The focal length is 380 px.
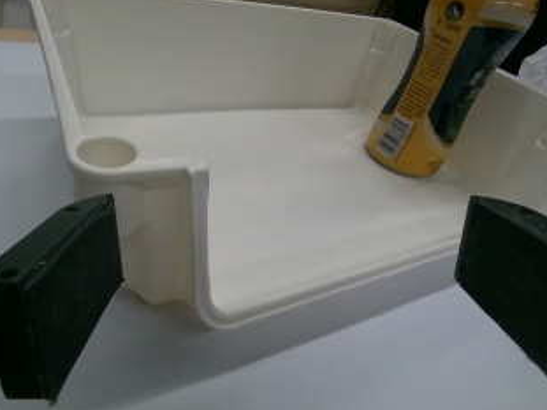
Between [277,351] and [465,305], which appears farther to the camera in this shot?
[465,305]

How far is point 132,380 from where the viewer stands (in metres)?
0.142

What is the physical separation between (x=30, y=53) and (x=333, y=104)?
282mm

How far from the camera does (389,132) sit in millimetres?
293

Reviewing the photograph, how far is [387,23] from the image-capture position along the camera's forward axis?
0.346 meters

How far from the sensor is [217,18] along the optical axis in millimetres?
273

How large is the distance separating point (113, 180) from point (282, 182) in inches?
6.69

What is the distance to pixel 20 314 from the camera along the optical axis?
5.8cm

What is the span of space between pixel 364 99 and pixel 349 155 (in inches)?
4.00

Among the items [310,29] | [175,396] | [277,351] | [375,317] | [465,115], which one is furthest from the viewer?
[310,29]

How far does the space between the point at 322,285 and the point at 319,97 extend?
24.6cm

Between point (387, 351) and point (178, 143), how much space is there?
0.185m

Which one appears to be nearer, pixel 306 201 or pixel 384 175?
pixel 306 201

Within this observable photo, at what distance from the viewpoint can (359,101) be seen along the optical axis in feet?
1.246

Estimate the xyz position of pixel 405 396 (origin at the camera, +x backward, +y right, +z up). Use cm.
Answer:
(-16.2, 5.5, -8.0)

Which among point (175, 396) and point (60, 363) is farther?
point (175, 396)

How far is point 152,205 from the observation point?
112 millimetres

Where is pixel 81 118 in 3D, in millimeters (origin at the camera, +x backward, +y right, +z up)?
(-258, -134, 60)

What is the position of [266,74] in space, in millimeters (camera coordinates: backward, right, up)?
(-319, -6, 109)

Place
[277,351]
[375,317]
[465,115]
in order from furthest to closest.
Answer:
[465,115] → [375,317] → [277,351]

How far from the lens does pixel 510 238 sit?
0.280 feet

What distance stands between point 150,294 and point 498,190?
25.3cm

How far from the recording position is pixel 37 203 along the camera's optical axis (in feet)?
0.652
